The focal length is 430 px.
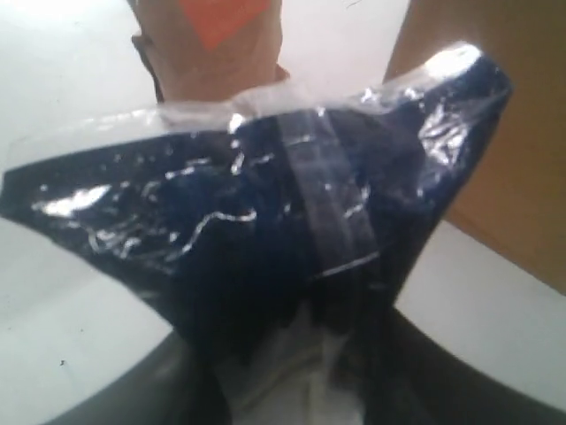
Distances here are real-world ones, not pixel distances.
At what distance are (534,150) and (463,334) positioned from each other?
16.6 centimetres

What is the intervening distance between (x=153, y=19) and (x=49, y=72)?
0.23m

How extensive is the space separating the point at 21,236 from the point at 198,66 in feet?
0.69

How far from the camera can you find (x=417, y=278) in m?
0.37

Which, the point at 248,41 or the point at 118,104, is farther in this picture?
the point at 118,104

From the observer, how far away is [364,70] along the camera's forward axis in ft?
1.55

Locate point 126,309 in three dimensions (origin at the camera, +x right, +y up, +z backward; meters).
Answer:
(-0.124, -0.091, -0.349)

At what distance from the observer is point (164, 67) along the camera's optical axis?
0.32 m

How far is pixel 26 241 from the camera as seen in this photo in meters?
0.37

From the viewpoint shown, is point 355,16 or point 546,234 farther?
point 355,16

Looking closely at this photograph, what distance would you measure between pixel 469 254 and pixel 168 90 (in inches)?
11.29

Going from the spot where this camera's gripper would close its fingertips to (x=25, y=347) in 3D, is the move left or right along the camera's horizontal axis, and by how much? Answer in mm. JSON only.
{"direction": "left", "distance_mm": 195}

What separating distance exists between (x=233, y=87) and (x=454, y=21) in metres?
0.20

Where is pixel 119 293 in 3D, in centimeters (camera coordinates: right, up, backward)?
(-13.1, -8.0, -35.5)

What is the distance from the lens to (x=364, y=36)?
497 millimetres

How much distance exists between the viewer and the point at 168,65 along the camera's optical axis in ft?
1.05

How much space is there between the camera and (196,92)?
34.9 cm

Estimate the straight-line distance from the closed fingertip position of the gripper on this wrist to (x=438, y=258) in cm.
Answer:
29.0

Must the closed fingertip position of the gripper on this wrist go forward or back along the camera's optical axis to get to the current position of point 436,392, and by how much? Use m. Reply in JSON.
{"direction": "back", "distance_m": 0.046}

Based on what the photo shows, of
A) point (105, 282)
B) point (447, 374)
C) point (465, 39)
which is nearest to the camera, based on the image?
point (447, 374)

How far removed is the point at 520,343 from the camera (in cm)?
34.7

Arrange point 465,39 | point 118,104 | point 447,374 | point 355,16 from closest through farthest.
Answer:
point 447,374, point 465,39, point 118,104, point 355,16

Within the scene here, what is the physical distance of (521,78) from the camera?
22.1 cm

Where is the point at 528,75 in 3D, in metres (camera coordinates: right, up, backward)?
(0.122, 0.059, -0.218)

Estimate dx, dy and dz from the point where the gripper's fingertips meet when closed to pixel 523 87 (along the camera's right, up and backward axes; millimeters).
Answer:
(122, 89, -105)

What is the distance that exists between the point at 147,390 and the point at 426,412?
0.162 feet

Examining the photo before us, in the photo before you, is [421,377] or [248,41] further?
[248,41]
